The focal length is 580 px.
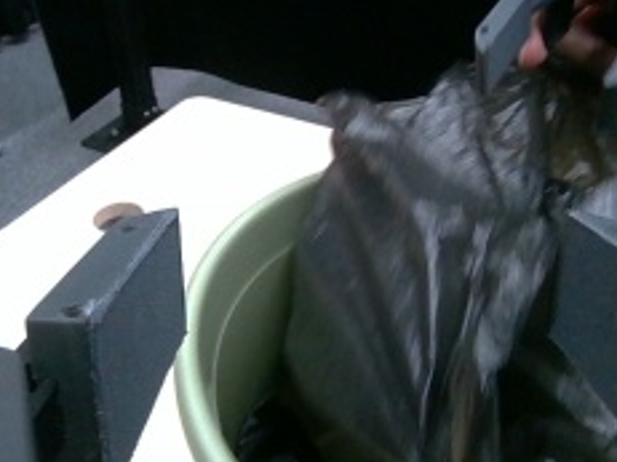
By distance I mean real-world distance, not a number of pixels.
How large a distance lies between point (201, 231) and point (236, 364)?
31.1cm

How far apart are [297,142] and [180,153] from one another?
13.6cm

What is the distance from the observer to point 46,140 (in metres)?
1.870

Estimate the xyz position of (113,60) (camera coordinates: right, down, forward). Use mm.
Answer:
(-553, -487, 1636)

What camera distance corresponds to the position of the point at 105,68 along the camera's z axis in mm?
1645

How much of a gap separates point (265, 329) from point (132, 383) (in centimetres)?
20.5

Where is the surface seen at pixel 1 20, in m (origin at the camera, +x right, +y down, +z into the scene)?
(-1.294, -0.890, 2.418)

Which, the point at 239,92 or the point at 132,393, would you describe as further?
the point at 239,92

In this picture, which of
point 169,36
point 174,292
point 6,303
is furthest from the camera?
point 169,36

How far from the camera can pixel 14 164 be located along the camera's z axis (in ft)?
5.817

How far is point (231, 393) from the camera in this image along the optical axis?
258mm

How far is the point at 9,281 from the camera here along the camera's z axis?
50.3 centimetres

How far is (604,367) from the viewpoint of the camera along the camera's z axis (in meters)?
0.086

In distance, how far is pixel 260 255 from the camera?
0.273 metres

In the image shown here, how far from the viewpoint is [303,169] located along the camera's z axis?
25.13 inches

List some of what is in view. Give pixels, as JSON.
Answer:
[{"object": "bag", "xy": [420, 276]}]

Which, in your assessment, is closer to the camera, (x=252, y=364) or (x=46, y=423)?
(x=46, y=423)

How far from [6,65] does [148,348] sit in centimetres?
260.4
